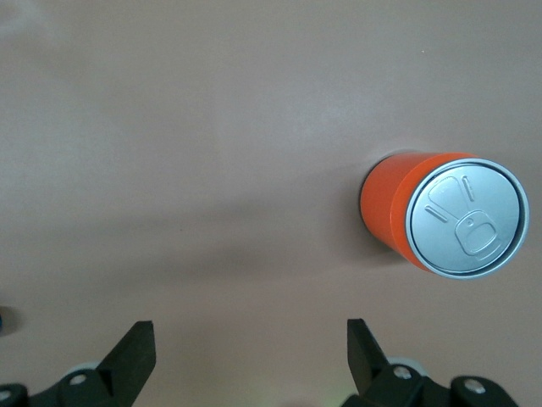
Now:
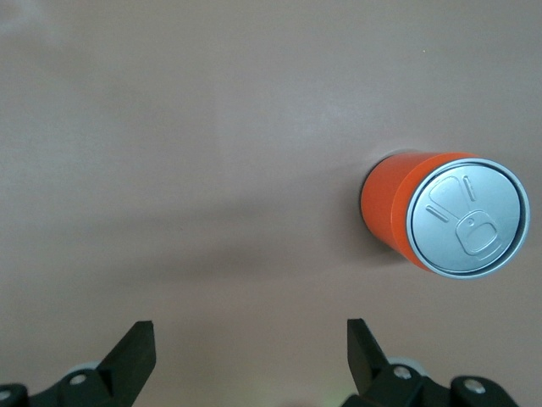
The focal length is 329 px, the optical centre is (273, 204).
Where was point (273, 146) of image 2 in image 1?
[273, 146]
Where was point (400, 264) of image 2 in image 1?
[399, 264]
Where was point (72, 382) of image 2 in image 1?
on the gripper
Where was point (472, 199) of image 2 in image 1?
[471, 199]
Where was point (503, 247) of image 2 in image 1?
[502, 247]
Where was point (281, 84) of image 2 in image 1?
[280, 85]
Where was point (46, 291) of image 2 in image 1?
[46, 292]
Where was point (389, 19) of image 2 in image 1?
[388, 20]
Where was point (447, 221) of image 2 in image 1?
[446, 221]
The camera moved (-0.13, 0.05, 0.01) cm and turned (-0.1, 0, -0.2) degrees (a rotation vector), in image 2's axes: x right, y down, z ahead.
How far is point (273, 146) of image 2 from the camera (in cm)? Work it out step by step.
Match in image 1: (273, 146)
Lens distortion: small
Without the rotation = (273, 146) rotated by (0.1, 0, 0.2) degrees = (273, 145)
Shift in y = 145 - 146 = -1 px, too small to triangulate
Depth by eye: about 61.9 cm
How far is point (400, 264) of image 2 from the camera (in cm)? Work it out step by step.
Match in image 1: (399, 264)
Lens distortion: small
Without the rotation = (399, 264) rotated by (0.1, 0, 0.2) degrees = (399, 264)
Shift in x = 399 - 400 = -1 px, too small to triangulate
Depth by eye: about 65.6 cm
